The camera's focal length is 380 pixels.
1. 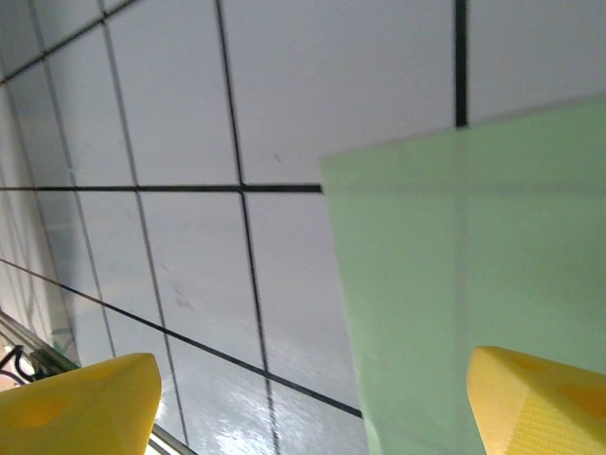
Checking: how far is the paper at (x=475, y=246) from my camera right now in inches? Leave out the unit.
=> 4.6
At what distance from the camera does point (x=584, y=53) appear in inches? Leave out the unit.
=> 3.5
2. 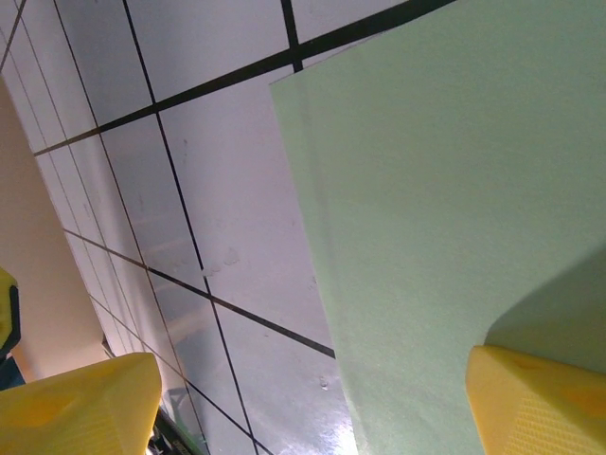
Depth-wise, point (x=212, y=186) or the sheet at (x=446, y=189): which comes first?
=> sheet at (x=446, y=189)
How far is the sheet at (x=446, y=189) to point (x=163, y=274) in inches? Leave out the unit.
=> 8.4
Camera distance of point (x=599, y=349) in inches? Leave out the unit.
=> 2.8
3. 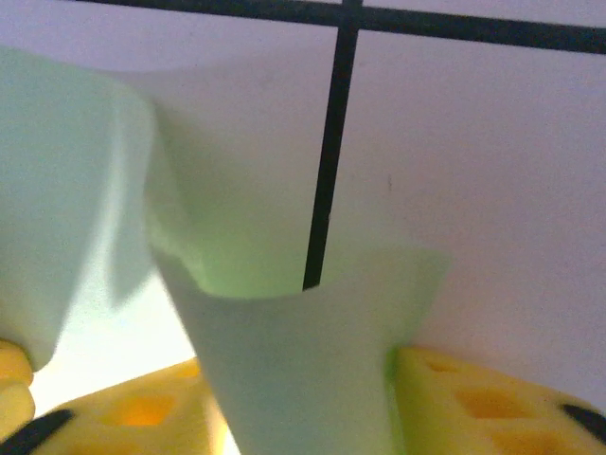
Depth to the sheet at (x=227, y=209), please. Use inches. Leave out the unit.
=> 3.5
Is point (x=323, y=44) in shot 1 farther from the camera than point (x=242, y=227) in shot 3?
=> Yep.
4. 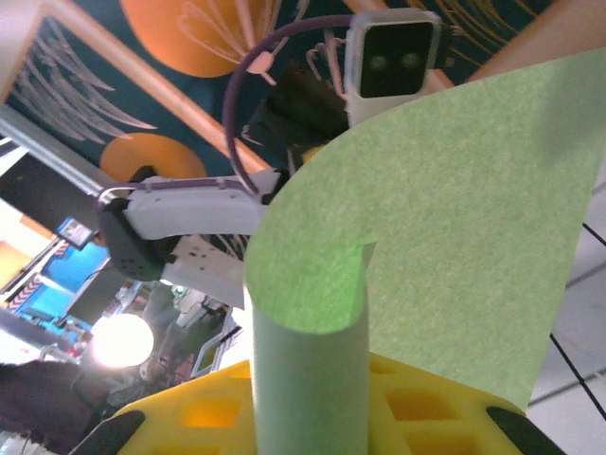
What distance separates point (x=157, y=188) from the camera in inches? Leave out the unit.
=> 17.0
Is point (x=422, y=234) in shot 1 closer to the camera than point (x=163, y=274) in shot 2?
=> Yep.
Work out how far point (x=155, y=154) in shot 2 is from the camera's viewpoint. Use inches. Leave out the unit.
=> 7.6
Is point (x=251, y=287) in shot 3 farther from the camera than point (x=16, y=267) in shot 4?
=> Nope.
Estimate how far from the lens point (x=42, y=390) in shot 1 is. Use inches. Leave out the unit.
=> 2.8
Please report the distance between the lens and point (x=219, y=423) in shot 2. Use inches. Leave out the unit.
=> 10.9
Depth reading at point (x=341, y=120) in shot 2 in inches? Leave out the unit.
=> 3.8
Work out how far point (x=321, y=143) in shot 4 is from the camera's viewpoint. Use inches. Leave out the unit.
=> 12.2
